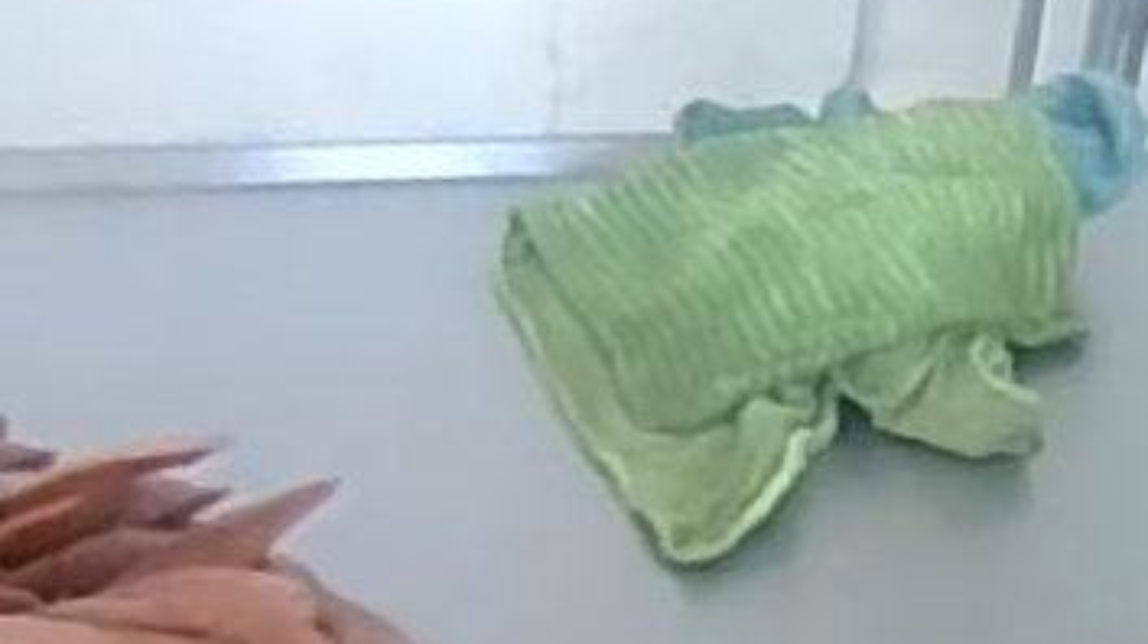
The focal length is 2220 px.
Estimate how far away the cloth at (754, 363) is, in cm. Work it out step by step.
Edge pixels: (545, 401), (1085, 211)
True size ≈ 22.5 cm
Size in the image = √((1085 - 545)² + (401 - 211)²) = 572 px
Distance = focal length · true size / size in the image = 2220 · 22.5 / 572 = 87.3 cm
